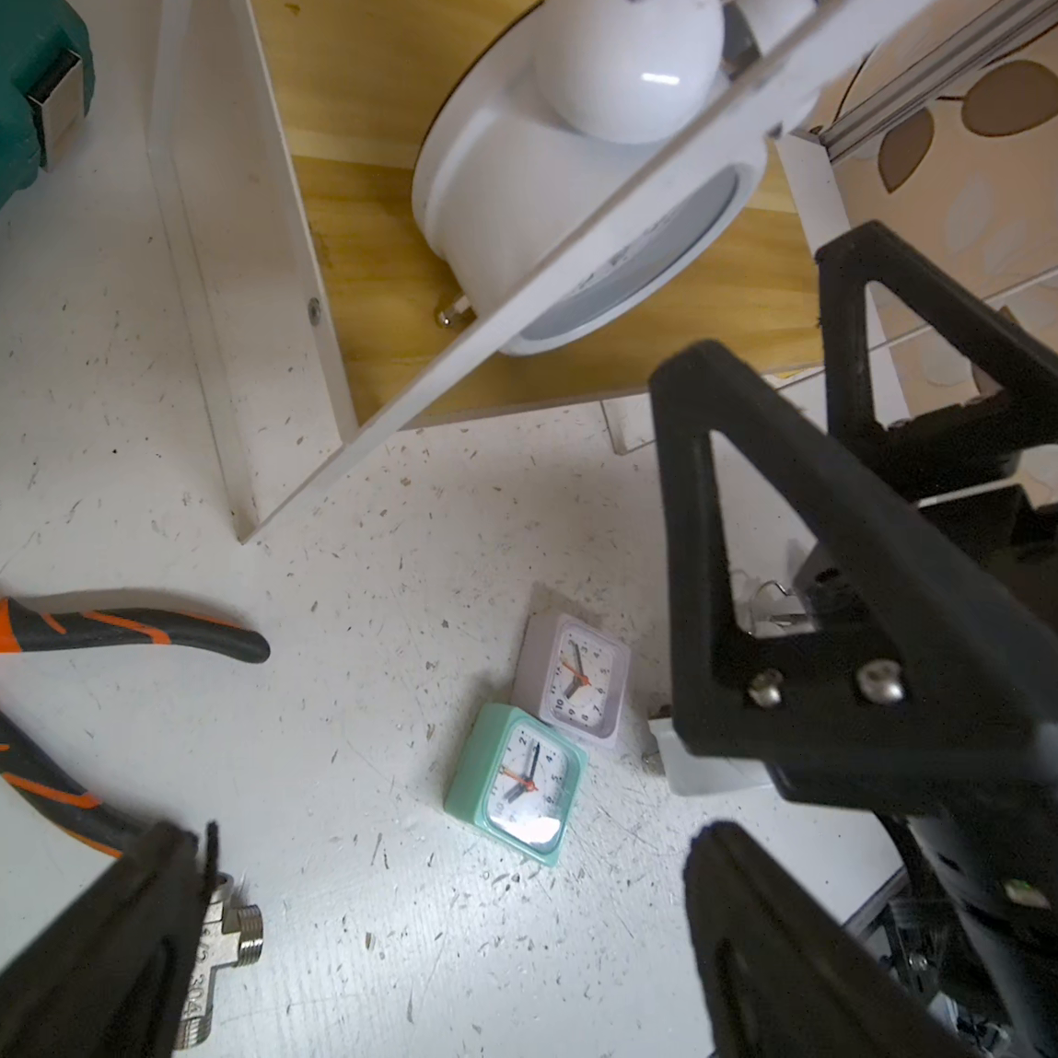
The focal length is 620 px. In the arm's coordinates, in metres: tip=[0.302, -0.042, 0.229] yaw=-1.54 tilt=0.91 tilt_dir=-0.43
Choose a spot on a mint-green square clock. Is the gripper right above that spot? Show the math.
Mint-green square clock: pixel (517, 780)
Spot straight below the gripper: (205, 767)
Offset right in the picture: about 0.149 m
Offset up in the picture: about -0.009 m
Picture right, in the arm's axes = (cos(yaw), sin(yaw)) = (cos(-1.54), sin(-1.54)) = (0.031, -1.000)
Picture up, in the arm's axes = (-sin(yaw), cos(yaw)) = (1.000, 0.031)
Move = offset right * picture right + offset up * picture up = 0.149 * (0.031, -1.000) + (-0.009) * (1.000, 0.031) = (-0.004, -0.149) m
New position = tip + move = (0.302, -0.042) + (-0.004, -0.149) = (0.298, -0.191) m
Length of the move = sqrt((-0.004)^2 + (-0.149)^2) = 0.149 m
Lined up (within 0.02 m)? 0.149 >= 0.02, so no
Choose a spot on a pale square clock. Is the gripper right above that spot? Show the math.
Pale square clock: pixel (579, 680)
Spot straight below the gripper: (205, 767)
Offset right in the picture: about 0.198 m
Offset up in the picture: about 0.040 m
Picture right, in the arm's axes = (cos(yaw), sin(yaw)) = (cos(-1.54), sin(-1.54)) = (0.031, -1.000)
Picture up, in the arm's axes = (-sin(yaw), cos(yaw)) = (1.000, 0.031)
Move = offset right * picture right + offset up * picture up = 0.198 * (0.031, -1.000) + 0.040 * (1.000, 0.031) = (0.046, -0.197) m
New position = tip + move = (0.302, -0.042) + (0.046, -0.197) = (0.348, -0.239) m
Length of the move = sqrt(0.046^2 + (-0.197)^2) = 0.202 m
Lined up (within 0.02 m)? 0.202 >= 0.02, so no
